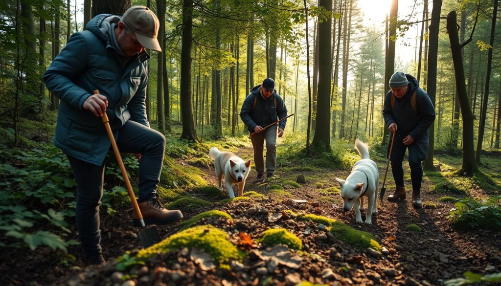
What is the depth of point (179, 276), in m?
1.787
